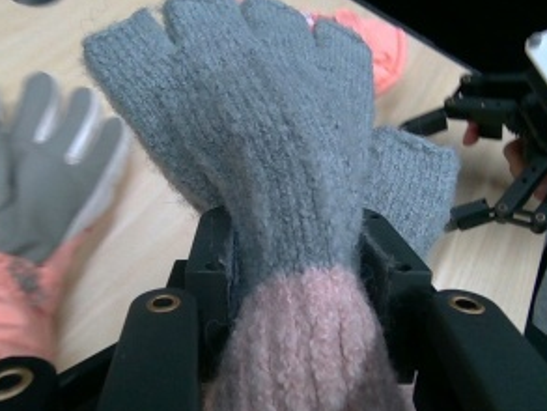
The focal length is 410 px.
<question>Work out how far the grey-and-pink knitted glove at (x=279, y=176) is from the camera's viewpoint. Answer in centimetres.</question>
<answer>9.1 centimetres</answer>
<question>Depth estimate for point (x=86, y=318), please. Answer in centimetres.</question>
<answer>24.3 centimetres</answer>
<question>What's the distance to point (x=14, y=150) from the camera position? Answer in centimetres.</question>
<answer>24.7 centimetres</answer>
